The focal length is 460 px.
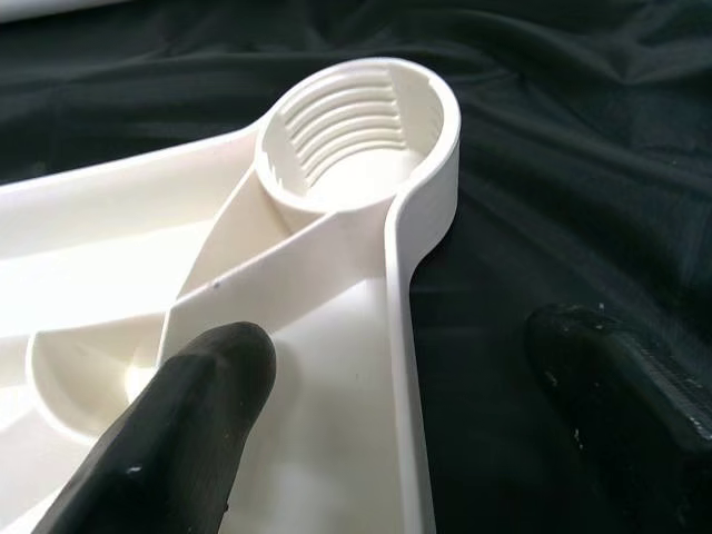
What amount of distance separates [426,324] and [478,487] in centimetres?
4.5

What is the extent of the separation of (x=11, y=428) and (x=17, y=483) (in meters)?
0.016

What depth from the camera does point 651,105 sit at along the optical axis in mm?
139

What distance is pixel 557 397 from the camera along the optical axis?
0.087m

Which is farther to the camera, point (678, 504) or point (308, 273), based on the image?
point (308, 273)

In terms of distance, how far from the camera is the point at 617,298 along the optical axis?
0.116m

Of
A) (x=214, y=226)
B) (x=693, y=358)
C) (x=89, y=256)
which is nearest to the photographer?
(x=693, y=358)

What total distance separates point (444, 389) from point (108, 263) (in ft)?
0.407

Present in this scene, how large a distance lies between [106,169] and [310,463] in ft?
0.412

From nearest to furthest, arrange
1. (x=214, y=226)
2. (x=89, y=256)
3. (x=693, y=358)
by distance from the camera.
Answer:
1. (x=693, y=358)
2. (x=214, y=226)
3. (x=89, y=256)

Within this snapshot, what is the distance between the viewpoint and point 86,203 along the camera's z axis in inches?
6.34

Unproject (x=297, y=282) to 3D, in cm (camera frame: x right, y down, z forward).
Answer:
(-1.6, 0.3, 11.8)

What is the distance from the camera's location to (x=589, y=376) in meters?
0.076

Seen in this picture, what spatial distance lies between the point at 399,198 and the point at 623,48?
11.2cm

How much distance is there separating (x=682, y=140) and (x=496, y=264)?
0.065 meters

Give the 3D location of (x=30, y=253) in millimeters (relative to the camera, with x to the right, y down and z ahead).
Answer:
(-126, -7, 170)

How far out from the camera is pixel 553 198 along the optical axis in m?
0.133

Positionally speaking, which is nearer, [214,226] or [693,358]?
[693,358]

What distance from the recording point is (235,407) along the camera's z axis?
81 mm

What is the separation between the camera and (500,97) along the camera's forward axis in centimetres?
16.4

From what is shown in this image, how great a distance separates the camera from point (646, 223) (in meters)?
0.118

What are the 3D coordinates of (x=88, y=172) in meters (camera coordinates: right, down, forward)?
(-0.098, -0.036, 0.161)

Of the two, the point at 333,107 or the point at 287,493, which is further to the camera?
the point at 333,107
